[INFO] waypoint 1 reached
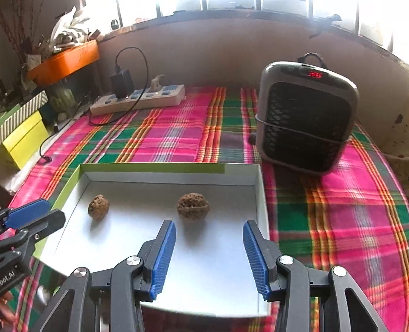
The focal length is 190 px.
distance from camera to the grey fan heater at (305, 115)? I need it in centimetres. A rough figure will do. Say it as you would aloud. seventeen centimetres
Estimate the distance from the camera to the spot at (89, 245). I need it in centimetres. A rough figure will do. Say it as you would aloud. seventeen centimetres
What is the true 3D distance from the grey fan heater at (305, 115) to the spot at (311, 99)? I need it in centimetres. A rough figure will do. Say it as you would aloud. two centimetres
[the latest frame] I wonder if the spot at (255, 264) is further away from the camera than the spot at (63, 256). no
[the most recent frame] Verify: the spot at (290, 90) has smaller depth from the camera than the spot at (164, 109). yes
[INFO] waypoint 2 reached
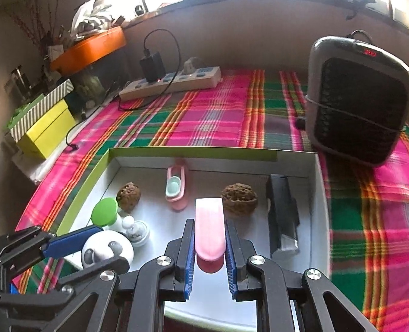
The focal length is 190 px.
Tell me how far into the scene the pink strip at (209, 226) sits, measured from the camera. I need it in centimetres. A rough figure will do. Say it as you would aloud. ten centimetres
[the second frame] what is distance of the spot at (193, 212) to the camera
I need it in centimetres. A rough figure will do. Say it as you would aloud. seventeen centimetres
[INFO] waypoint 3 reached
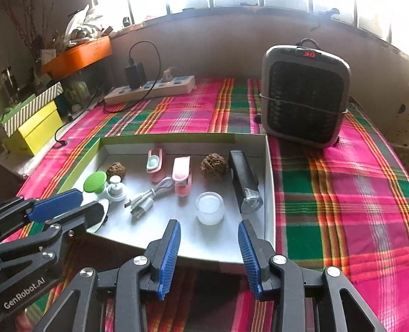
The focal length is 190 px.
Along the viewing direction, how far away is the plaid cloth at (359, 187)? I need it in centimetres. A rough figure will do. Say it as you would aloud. seventeen centimetres
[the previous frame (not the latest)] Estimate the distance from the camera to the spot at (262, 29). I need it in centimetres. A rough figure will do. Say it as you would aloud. thirty-five centimetres
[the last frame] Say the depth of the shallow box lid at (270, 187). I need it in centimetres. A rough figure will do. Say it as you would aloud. sixteen centimetres
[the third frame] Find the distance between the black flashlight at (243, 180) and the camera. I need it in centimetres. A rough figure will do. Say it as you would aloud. seventeen centimetres
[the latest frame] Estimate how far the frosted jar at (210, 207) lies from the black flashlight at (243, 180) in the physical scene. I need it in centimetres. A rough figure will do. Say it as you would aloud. four centimetres
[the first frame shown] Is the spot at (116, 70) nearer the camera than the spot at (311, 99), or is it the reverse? the spot at (311, 99)
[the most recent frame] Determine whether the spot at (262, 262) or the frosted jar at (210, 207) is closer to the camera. the spot at (262, 262)
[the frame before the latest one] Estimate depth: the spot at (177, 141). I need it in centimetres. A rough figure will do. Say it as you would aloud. twenty-five centimetres
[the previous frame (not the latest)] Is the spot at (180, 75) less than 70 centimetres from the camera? yes
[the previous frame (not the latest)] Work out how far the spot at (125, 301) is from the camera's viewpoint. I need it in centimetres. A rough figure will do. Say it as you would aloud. six centimetres
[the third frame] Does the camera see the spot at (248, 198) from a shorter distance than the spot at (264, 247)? no
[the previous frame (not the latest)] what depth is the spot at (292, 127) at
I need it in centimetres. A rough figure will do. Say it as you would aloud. twenty-three centimetres
